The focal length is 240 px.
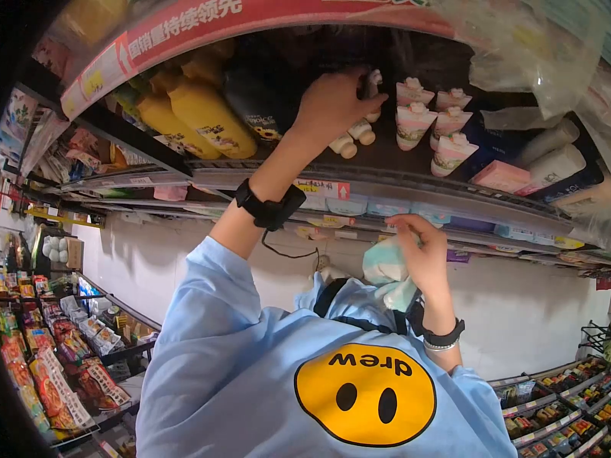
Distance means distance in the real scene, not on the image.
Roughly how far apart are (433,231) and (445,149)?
11.0 centimetres

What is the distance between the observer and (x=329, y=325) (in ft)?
1.17

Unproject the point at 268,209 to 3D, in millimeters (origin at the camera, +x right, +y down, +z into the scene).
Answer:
(-44, -23, 276)

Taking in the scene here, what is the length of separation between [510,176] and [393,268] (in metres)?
0.21

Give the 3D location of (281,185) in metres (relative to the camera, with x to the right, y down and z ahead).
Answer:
(-0.028, -0.050, 0.266)

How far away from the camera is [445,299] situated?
0.26 meters

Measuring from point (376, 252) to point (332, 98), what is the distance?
7.79 inches

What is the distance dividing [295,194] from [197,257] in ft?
0.50

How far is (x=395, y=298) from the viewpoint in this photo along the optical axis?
12.20 inches

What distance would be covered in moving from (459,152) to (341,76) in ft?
0.57

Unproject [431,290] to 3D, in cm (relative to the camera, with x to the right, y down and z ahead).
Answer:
(15.8, 7.9, 26.2)

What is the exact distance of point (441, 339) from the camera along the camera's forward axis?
0.27 metres

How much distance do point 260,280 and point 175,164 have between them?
1.44 meters

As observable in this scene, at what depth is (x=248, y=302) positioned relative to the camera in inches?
11.32

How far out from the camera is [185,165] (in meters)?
0.42

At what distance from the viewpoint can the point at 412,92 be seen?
243 millimetres

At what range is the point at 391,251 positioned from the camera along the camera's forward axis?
289 millimetres

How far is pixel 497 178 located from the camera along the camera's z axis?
238 millimetres
